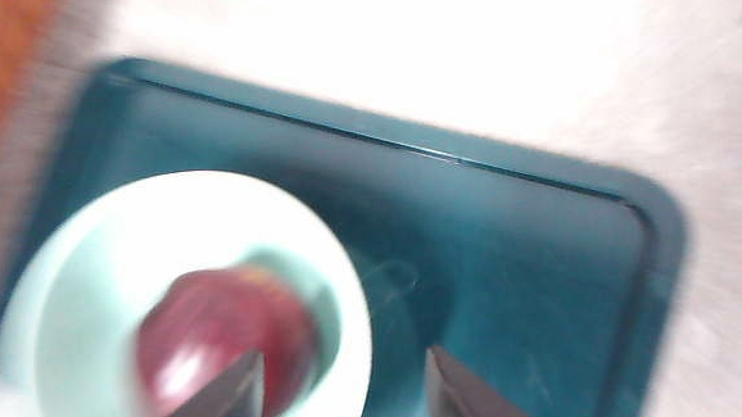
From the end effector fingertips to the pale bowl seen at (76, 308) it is 129 mm.
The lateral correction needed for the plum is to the left.
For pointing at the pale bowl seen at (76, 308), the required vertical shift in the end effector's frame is down.
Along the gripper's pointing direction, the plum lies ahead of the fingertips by 49 mm.
